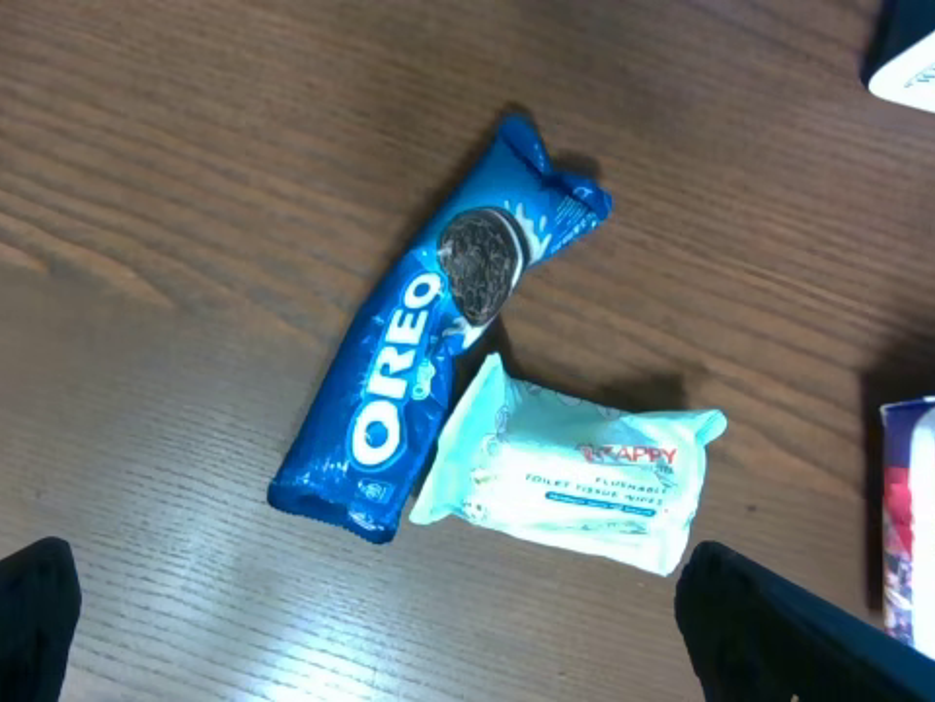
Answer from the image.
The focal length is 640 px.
For the fingers to point right at the blue Oreo pack seen at 523,207, the wrist-cam view says move up.
The along-axis distance from the fingertips to the blue Oreo pack seen at 523,207 works out to eight inches.
Measured along the approach axis, the fingertips are short of the packet seen at 561,470 by six inches.
The horizontal offset in the image from the tool tip to the packet seen at 561,470 is three inches to the right.
With respect to the fingers, the blue Oreo pack seen at 523,207 is located on the right.
